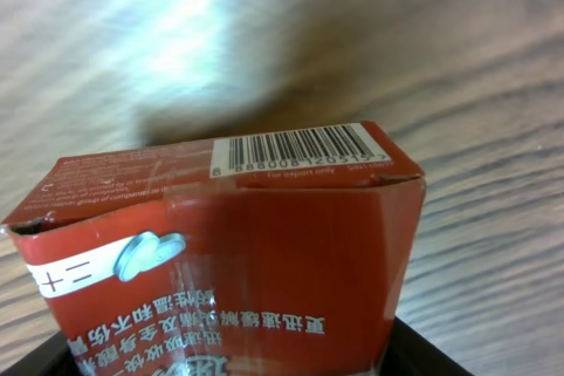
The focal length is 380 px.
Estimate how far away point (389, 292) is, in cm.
6.5
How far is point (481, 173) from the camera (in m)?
0.109
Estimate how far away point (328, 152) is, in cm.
7.0
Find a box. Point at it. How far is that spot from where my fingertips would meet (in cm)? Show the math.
Where the fingertips would meet: pixel (234, 321), depth ~ 9.5 cm
Box: pixel (213, 250), depth ~ 6.6 cm
Forward = object depth - fingertip depth = 6.6 - 9.5 = -2.9 cm
Right of the fingertips ~ -0.4 cm
Down from the fingertips ~ -2.3 cm
Straight-line distance = sqrt(forward**2 + right**2 + down**2) = sqrt((-2.9)**2 + (-0.4)**2 + (-2.3)**2) = 3.7 cm
